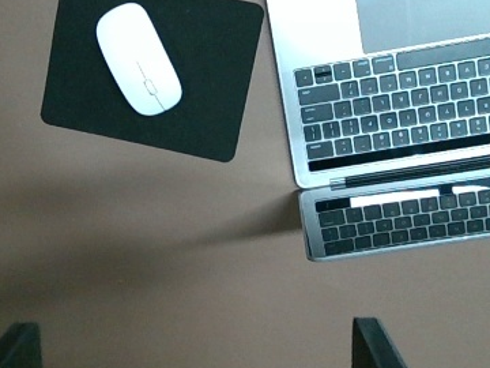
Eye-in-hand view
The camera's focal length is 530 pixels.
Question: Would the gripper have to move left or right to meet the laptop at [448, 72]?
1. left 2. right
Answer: 2.

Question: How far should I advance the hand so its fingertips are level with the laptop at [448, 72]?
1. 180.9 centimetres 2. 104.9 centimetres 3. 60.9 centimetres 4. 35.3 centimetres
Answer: 4.

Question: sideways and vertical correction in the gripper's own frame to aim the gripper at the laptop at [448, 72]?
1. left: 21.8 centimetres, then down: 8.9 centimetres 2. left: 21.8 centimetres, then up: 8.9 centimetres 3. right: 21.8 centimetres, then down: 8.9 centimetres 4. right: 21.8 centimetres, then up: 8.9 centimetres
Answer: 4.

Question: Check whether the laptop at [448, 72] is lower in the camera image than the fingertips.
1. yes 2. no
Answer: 2.

